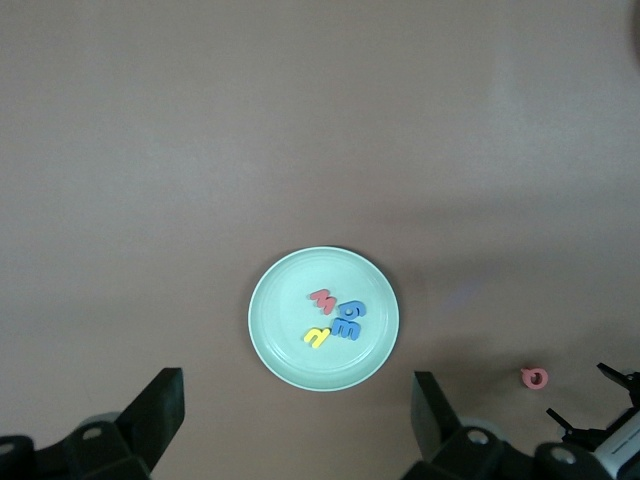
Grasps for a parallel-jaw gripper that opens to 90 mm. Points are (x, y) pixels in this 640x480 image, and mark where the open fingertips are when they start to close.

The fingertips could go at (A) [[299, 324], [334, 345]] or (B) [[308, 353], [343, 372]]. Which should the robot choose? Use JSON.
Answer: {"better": "A", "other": "too_narrow"}

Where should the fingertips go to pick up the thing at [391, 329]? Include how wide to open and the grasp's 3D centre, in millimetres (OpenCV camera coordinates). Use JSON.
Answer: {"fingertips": [[335, 295], [339, 343]], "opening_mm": 70, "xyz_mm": [20, 104, 538]}

